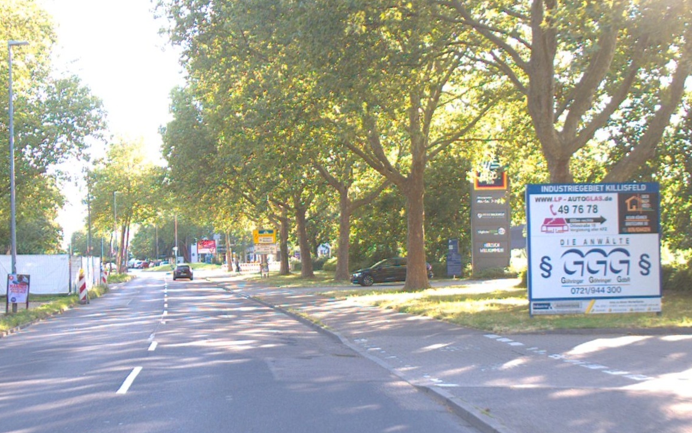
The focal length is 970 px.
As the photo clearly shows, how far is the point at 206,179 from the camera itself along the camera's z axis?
2846 inches

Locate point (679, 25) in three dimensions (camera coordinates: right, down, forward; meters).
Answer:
(6.08, -3.32, 18.43)

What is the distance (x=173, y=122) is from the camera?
71716 millimetres

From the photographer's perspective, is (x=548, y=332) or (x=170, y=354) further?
(x=548, y=332)

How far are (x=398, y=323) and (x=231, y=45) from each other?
1836cm

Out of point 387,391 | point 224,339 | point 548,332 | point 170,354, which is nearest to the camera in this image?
point 387,391

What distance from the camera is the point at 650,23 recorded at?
20.3 meters

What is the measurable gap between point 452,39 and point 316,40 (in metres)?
5.62

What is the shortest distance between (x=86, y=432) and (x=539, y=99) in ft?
68.0

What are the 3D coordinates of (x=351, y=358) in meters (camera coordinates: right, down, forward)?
(0.10, 2.45, 17.55)

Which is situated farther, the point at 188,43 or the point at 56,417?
the point at 188,43

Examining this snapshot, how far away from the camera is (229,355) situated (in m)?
17.2

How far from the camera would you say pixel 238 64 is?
39850 mm

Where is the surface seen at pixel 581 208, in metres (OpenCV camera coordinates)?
(5.30, -0.16, 22.40)

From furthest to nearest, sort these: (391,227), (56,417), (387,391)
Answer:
(391,227) → (387,391) → (56,417)

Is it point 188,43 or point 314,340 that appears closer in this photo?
point 314,340

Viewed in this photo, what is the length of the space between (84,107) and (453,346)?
42.1 metres

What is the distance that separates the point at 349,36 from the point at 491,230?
36.2 m

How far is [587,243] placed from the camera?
22.4 metres

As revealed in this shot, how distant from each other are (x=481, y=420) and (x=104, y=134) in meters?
51.0

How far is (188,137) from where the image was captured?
2803 inches

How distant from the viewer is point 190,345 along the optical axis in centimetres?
1933

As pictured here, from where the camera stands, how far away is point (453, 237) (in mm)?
62413
